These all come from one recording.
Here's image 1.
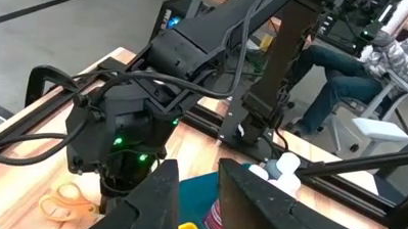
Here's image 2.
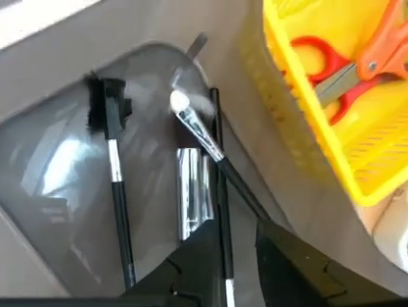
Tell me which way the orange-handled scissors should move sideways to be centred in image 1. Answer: right
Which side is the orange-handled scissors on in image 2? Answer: right
